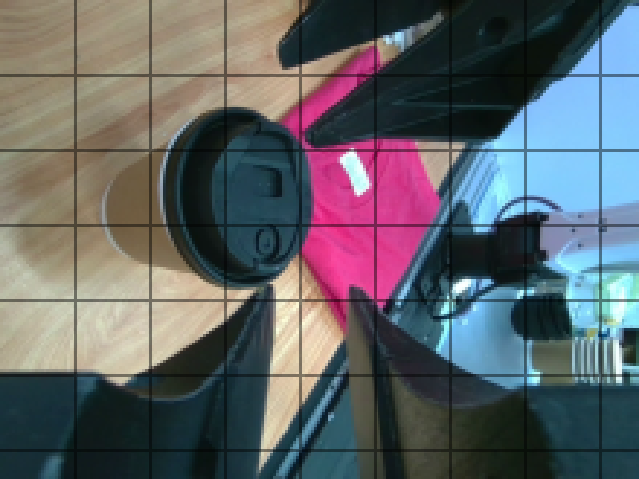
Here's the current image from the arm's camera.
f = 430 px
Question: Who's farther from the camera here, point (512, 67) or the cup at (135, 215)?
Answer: The cup at (135, 215)

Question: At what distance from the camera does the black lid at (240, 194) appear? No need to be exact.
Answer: Roughly 20 cm

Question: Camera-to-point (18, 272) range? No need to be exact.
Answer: Roughly 22 cm

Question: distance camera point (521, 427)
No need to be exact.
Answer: Roughly 3 cm

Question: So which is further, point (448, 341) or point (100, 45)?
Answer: Point (448, 341)

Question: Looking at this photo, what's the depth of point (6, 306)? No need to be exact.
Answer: Roughly 21 cm

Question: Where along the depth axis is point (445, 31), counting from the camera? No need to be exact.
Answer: Roughly 14 cm

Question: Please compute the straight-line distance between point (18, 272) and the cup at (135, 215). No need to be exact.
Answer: Roughly 7 cm

